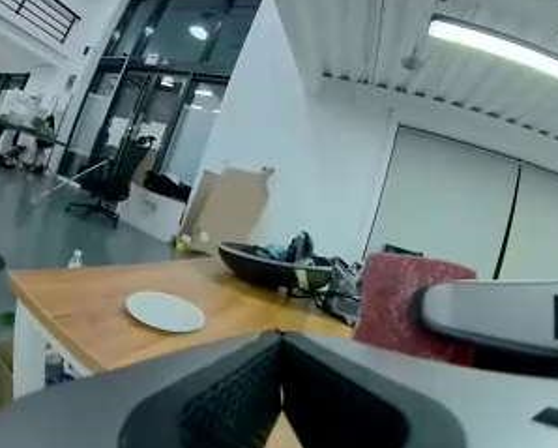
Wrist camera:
Q: distance between the spot at (381, 180) and the spot at (330, 179) (meters)?
Answer:
~0.63 m
Would you say the spot at (418, 30) sits under 3.8 m away from the camera? Answer yes or no.
Answer:
yes
Is it the case that the spot at (66, 81) lies farther from the camera than the spot at (480, 235)? Answer yes or no.
Answer:
yes
